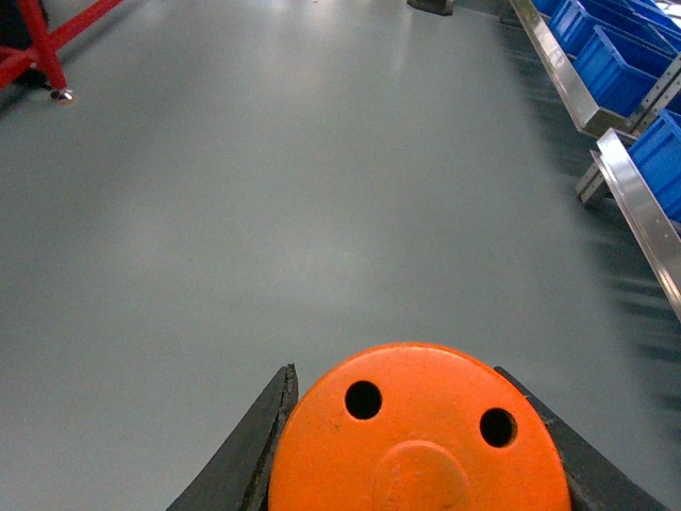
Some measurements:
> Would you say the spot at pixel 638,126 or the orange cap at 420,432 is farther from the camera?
spot at pixel 638,126
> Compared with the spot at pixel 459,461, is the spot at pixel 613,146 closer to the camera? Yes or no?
no
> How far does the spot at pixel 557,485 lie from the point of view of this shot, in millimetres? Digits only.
63
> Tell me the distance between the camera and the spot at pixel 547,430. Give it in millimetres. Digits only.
71
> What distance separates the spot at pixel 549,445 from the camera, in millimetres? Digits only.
69
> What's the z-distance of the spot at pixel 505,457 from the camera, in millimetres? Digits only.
66
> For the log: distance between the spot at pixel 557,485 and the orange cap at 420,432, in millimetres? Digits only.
22
